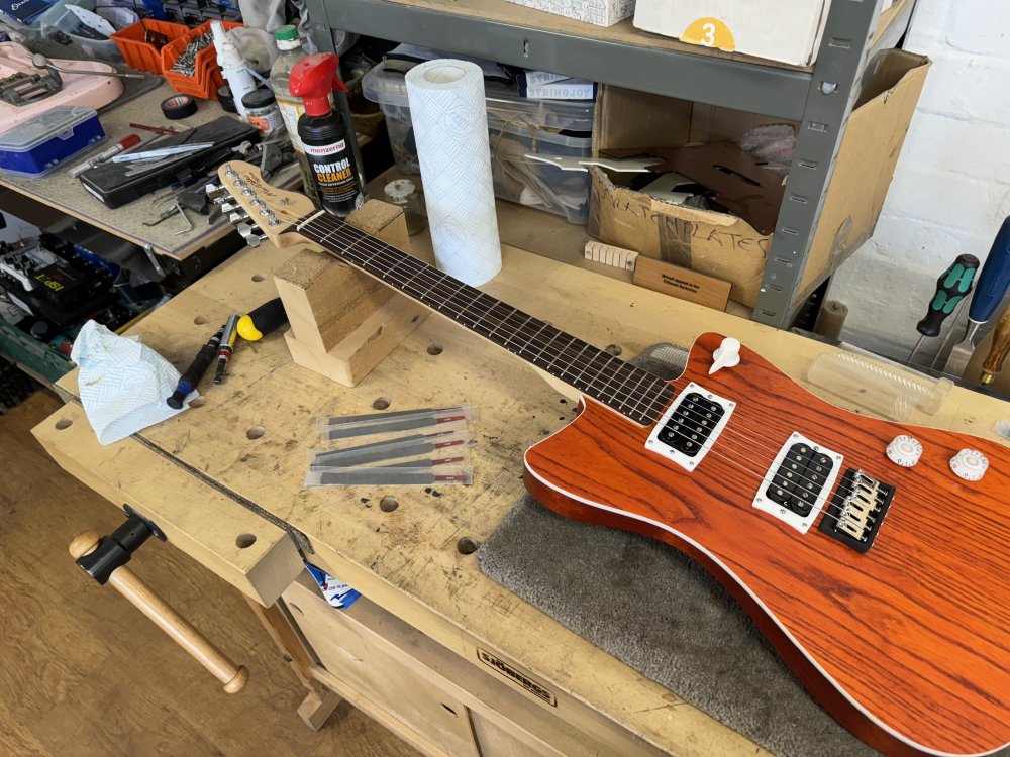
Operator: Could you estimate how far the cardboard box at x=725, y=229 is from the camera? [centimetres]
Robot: 86.7 cm
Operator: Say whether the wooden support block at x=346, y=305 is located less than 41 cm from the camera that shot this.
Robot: no
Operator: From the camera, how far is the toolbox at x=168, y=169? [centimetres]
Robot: 105.1 cm
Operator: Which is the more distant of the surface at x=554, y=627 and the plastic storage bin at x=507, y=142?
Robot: the plastic storage bin at x=507, y=142
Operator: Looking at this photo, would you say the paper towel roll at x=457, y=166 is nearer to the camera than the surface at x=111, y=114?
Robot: yes
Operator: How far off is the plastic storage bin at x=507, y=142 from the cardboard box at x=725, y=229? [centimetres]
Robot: 29.3 cm
